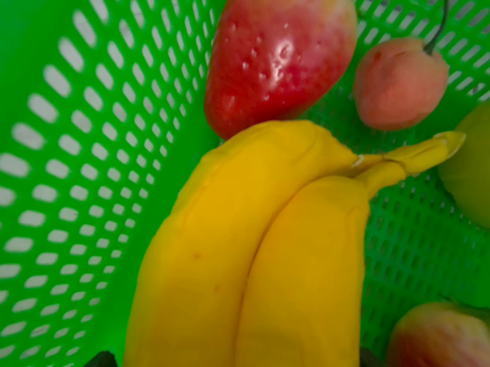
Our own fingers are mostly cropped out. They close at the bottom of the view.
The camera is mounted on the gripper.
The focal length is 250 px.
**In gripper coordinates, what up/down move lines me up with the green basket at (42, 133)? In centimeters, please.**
Up by 7.6 centimeters.

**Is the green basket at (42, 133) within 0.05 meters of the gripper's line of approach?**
No.

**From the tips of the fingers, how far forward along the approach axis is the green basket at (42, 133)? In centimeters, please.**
1.1 centimeters.

